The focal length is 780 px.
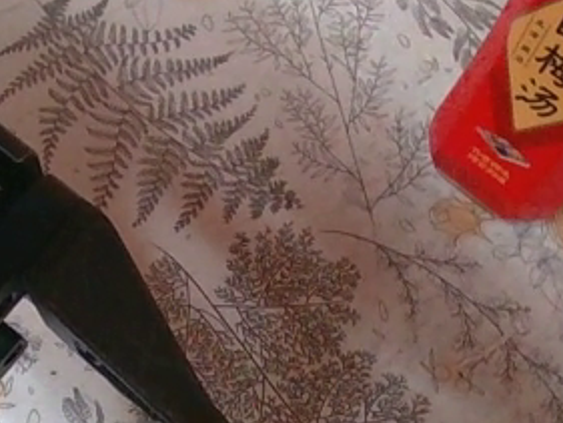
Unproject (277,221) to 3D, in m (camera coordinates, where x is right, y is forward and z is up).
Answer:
(-0.002, 0.334, -0.005)

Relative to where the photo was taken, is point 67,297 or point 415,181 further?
point 415,181

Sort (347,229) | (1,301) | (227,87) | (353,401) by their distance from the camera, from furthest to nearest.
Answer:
(227,87), (347,229), (353,401), (1,301)

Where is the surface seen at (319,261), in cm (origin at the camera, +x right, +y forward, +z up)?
(1.5, 32.8, -2.1)

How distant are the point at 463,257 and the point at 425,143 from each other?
0.054 metres

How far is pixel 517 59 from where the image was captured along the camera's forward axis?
0.886ft

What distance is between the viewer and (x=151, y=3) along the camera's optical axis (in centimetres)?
37.5

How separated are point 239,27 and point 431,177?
112 millimetres

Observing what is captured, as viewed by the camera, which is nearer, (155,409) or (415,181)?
(155,409)

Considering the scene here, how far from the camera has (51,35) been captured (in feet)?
1.194

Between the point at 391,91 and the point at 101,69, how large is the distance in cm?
13.1

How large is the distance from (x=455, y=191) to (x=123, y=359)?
0.226m

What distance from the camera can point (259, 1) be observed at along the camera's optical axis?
37.9 cm

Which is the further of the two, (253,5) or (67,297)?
(253,5)

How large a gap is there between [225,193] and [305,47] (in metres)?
0.082

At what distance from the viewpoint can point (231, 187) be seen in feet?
1.111

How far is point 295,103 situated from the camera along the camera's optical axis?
0.358 meters

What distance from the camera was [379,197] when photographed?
342mm

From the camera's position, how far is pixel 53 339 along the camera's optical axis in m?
0.304

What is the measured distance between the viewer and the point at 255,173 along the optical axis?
34.2 centimetres

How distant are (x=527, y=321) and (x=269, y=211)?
11.2cm

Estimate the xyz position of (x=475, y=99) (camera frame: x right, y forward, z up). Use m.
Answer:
(0.068, 0.299, 0.039)

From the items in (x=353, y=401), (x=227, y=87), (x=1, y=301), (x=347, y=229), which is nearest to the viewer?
(x=1, y=301)
